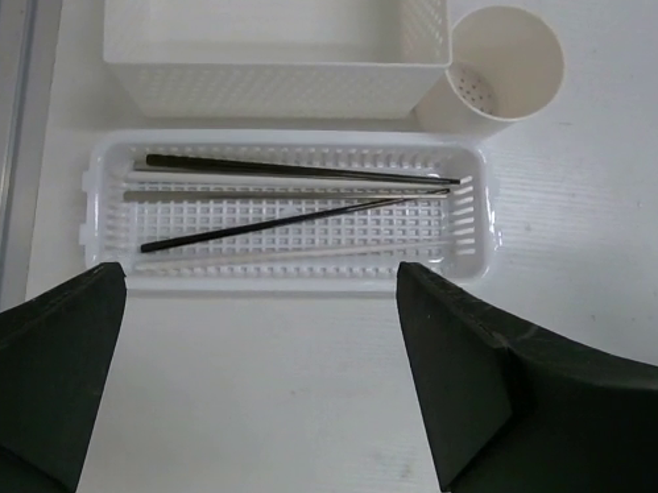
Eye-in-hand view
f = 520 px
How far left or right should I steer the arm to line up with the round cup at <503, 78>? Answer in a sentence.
Taken left-right from the claw, the round cup at <503, 78> is located 17.2 centimetres to the right.
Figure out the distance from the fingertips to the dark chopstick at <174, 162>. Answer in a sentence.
The straight-line distance between the gripper tips and the dark chopstick at <174, 162> is 23.7 centimetres.
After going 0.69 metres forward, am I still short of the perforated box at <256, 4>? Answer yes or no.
No
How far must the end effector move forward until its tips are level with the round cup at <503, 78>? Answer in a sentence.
To be level with the round cup at <503, 78>, the gripper must still advance 23.3 centimetres.
